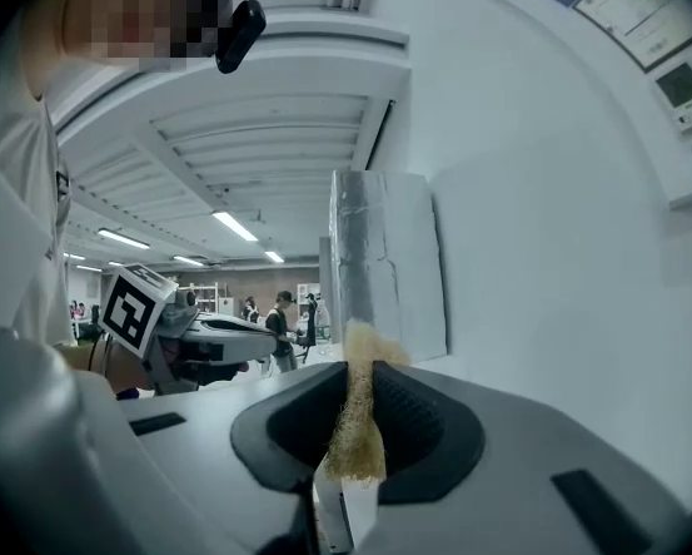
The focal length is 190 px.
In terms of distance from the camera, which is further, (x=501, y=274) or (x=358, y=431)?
(x=501, y=274)

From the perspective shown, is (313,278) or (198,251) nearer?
(198,251)

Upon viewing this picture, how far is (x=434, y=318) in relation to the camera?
0.581 meters

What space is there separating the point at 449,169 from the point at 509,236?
1.085ft

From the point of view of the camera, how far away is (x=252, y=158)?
1.601 meters

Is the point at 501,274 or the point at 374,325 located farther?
the point at 374,325

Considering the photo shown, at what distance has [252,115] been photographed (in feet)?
3.634

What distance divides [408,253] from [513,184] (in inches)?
14.06

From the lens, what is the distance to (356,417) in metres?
0.096

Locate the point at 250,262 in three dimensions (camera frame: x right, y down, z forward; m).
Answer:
(-2.747, -0.415, 5.189)

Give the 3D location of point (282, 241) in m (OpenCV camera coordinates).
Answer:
(-1.450, -0.811, 4.151)

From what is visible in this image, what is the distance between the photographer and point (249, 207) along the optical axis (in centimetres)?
257.6

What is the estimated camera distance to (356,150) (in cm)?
157.7

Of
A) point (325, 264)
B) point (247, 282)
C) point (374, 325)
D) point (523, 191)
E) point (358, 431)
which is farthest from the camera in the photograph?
point (247, 282)

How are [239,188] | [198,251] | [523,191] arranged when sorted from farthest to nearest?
[198,251]
[239,188]
[523,191]

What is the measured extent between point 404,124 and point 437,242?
0.725 meters

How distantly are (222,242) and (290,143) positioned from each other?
3209mm

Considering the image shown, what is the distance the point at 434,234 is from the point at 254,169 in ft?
6.630

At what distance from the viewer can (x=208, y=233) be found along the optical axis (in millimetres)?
3222

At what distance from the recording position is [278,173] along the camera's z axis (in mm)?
1900

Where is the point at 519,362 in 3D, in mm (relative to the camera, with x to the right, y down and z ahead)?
(392, 201, 313)

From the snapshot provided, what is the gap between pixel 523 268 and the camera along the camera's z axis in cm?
31.4

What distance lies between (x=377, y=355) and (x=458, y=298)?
1.787 feet
